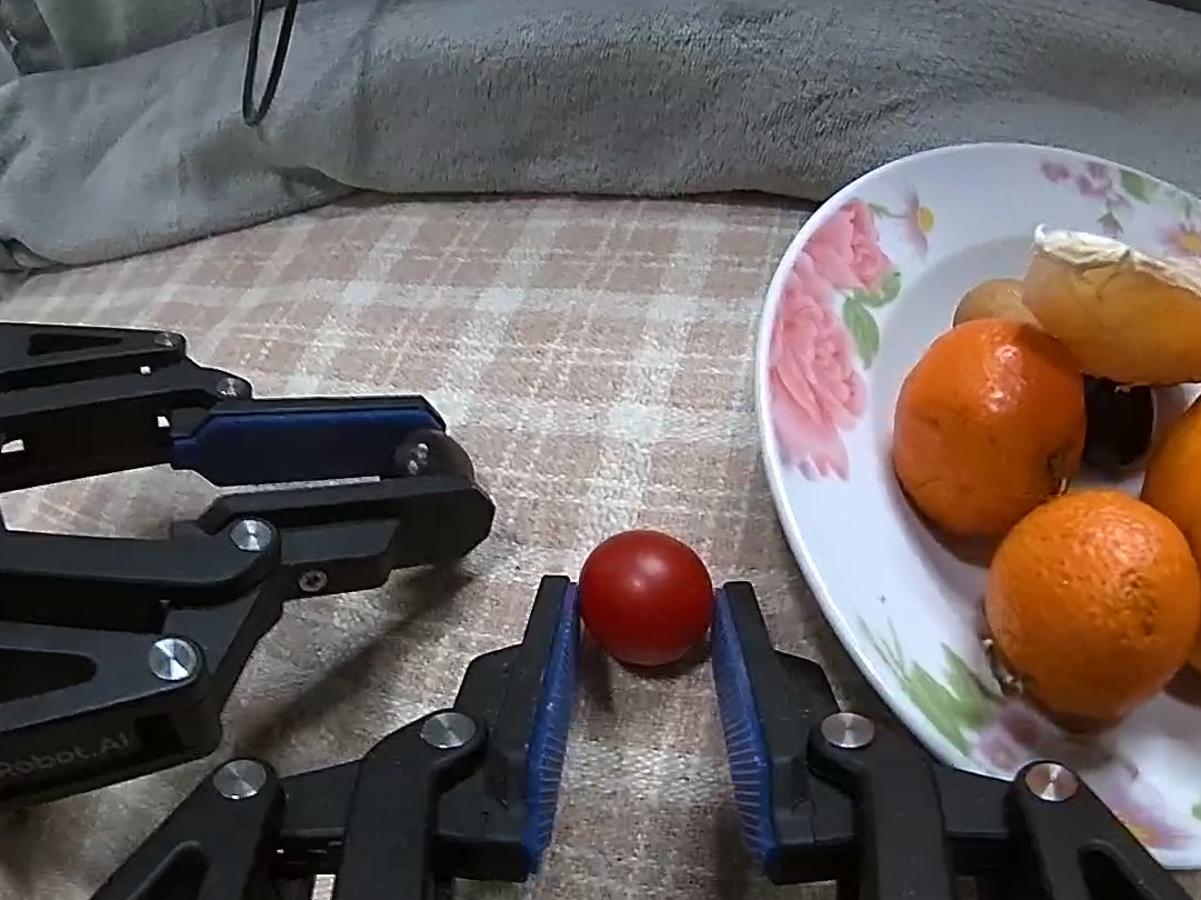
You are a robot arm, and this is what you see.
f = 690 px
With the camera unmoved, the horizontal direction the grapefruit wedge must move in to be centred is left.
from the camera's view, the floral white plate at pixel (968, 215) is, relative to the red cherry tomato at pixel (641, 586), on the right.
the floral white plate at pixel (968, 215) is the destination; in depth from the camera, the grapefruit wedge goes farther
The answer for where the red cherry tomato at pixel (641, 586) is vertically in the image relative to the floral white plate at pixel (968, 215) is down.
